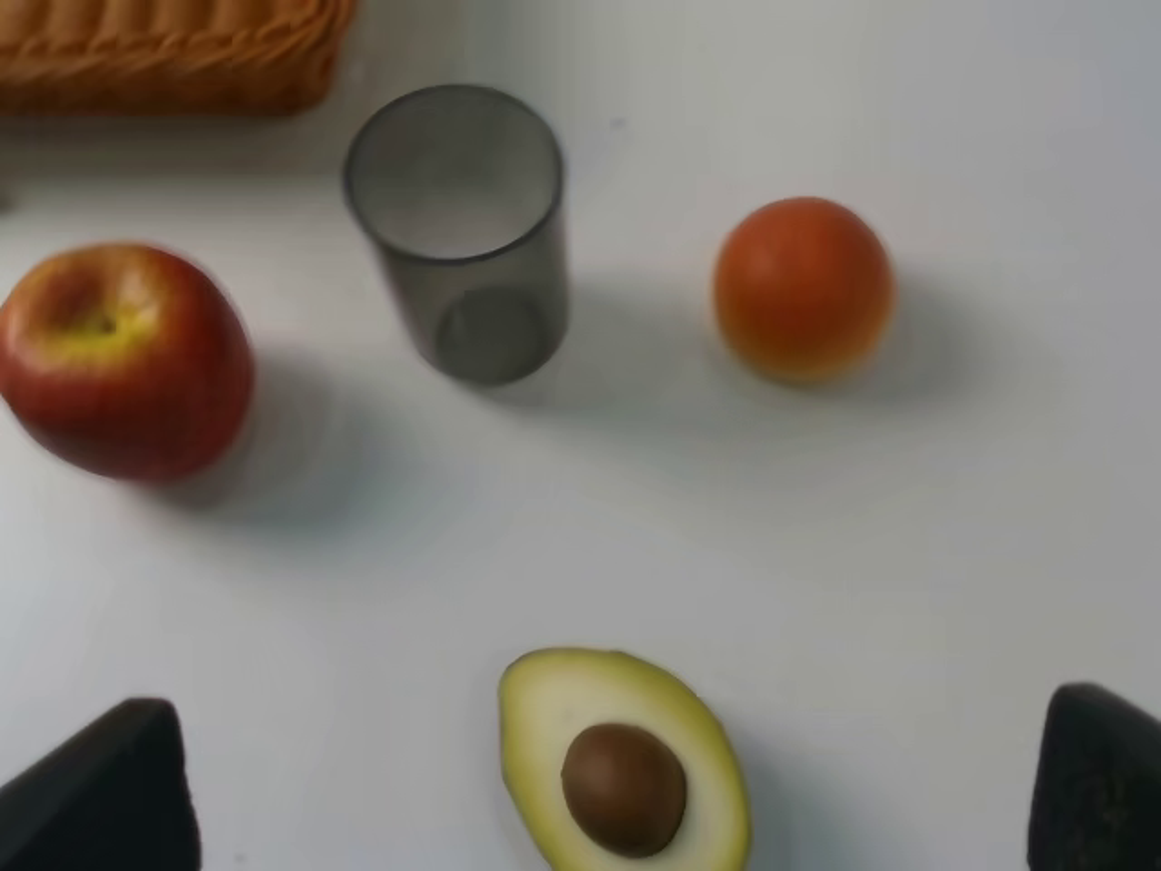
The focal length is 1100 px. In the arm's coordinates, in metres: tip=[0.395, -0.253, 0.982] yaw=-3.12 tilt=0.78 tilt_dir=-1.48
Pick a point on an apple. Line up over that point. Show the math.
Apple: pixel (126, 360)
Going straight down, the gripper lands at: (618, 817)
Offset right in the image ≈ -0.147 m
Offset up in the image ≈ 0.133 m
Image right, in the arm's axes = (cos(yaw), sin(yaw)) = (cos(-3.12), sin(-3.12)) = (-1.000, -0.022)
Image up, in the arm's axes = (-sin(yaw), cos(yaw)) = (0.022, -1.000)
Move = offset right * image right + offset up * image up = -0.147 * (-1.000, -0.022) + 0.133 * (0.022, -1.000) = (0.150, -0.130) m
Goal = tip + move = (0.395, -0.253) + (0.150, -0.130) = (0.545, -0.383) m
Distance to move = sqrt(0.150^2 + (-0.130)^2) = 0.198 m
Lined up to begin with (within 0.02 m)? 0.198 >= 0.02, so no
